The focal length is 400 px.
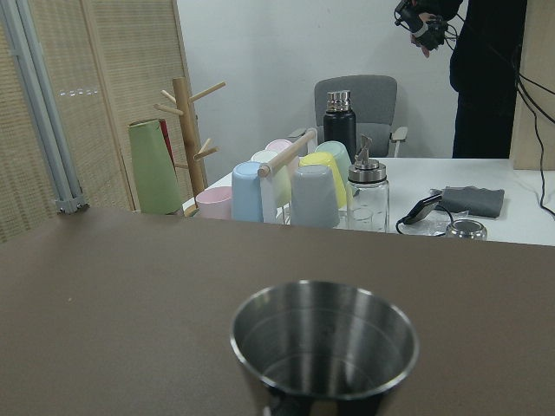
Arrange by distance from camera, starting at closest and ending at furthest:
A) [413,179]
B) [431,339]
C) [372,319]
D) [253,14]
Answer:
[372,319]
[431,339]
[413,179]
[253,14]

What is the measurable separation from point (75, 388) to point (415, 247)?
36.0cm

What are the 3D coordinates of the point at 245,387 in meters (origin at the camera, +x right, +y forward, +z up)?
(-0.024, 0.297, -0.131)

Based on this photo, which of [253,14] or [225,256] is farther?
[253,14]

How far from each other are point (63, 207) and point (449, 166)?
87.1 cm

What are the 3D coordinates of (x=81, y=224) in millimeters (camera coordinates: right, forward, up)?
(-302, 621, -21)

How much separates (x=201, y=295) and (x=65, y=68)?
1108 millimetres

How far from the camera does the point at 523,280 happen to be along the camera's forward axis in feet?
1.258

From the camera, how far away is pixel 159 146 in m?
0.647

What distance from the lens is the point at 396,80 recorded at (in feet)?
7.069

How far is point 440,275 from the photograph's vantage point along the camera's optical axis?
0.404m

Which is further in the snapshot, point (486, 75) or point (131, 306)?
point (486, 75)

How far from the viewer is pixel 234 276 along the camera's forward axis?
44.0cm

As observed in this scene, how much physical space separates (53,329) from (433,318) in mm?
350

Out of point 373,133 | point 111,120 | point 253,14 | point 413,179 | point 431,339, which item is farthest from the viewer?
point 253,14

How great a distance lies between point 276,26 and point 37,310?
86.24 inches

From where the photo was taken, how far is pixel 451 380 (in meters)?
0.284

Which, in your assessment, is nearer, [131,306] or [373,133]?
[131,306]

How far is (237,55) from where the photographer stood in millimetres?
2424

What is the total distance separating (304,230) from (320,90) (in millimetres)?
1805

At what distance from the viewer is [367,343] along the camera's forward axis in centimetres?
24.2

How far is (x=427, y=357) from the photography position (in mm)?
306

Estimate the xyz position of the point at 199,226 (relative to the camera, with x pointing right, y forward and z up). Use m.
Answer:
(-0.112, 0.570, -0.023)
